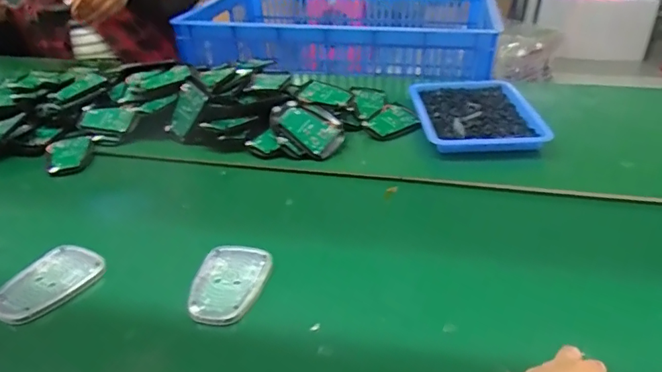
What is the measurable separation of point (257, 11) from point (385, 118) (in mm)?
904

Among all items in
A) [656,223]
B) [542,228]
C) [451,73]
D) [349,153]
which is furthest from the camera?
[451,73]

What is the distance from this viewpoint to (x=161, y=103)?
2.646 feet

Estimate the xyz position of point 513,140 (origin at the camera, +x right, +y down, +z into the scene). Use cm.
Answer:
(26.0, -6.6, 70.6)

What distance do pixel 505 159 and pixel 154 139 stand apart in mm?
538

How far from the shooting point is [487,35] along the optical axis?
0.941 metres

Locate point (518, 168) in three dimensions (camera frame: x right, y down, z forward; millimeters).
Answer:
(277, -25, 732)

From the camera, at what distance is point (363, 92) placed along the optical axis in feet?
2.820

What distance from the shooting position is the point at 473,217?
2.205 feet

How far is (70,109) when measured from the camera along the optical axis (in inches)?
32.67

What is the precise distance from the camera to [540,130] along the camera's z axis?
73.1cm

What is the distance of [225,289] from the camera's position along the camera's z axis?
48.9 centimetres

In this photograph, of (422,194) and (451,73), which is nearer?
(422,194)

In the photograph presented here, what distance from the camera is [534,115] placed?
76.3cm

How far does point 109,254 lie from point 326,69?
22.33 inches

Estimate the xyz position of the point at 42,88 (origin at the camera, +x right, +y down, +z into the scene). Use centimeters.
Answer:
(-51.2, -17.2, 88.0)

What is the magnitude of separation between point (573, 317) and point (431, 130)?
321mm

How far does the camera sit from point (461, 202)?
68.1cm

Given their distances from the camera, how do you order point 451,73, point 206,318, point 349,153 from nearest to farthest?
1. point 206,318
2. point 349,153
3. point 451,73

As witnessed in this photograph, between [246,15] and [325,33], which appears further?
[246,15]

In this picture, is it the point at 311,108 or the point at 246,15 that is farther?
the point at 246,15

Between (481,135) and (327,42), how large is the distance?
44.7 cm

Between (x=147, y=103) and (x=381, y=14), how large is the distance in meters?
0.871
